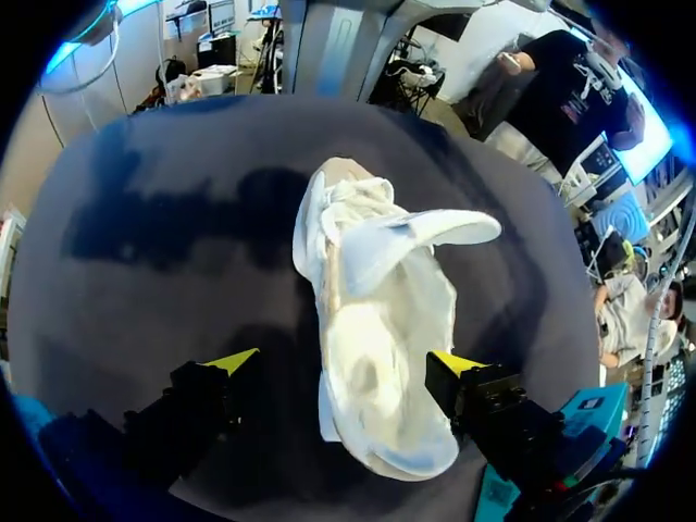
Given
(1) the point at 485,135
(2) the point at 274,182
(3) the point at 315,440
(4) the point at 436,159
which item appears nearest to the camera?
(3) the point at 315,440

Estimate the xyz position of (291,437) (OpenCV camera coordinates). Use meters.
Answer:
(-0.050, 0.159, 0.166)

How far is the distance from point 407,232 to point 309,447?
0.687 ft

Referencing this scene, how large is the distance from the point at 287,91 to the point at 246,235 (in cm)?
72.8

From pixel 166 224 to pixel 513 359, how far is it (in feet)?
1.60

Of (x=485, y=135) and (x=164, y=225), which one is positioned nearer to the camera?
(x=164, y=225)

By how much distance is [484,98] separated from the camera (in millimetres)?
1783

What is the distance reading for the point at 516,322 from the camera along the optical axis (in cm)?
26.7

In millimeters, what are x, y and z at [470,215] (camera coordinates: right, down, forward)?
(49, -20, 79)

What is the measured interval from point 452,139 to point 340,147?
0.922 ft

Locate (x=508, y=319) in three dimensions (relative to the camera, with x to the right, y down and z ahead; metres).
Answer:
(0.234, 0.076, 0.266)

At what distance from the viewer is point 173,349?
0.552 ft

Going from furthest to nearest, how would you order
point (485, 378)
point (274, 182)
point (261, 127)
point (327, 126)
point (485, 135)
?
point (485, 135) > point (327, 126) > point (261, 127) > point (274, 182) > point (485, 378)

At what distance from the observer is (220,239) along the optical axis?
220mm

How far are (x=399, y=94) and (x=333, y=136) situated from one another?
214.8cm

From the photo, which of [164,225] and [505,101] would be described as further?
[505,101]

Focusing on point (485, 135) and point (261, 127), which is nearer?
point (261, 127)

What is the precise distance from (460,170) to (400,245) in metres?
0.39

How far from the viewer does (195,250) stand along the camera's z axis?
20.9cm

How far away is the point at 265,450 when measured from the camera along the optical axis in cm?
15.4

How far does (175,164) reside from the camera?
241 millimetres

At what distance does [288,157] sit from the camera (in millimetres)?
283

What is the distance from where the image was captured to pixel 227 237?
22.3 centimetres
